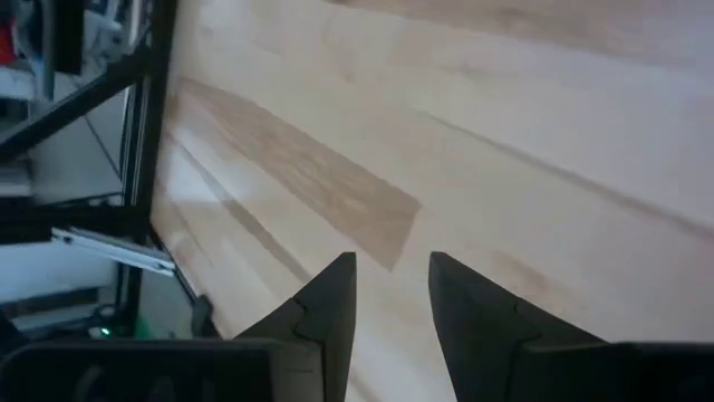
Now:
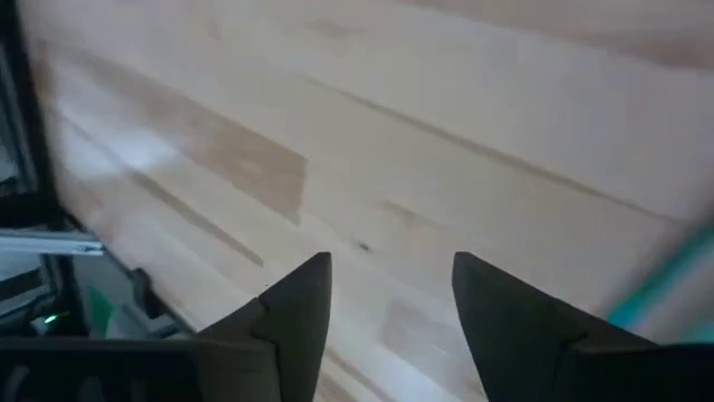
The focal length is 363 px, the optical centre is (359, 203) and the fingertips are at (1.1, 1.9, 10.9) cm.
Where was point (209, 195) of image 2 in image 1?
[300, 231]
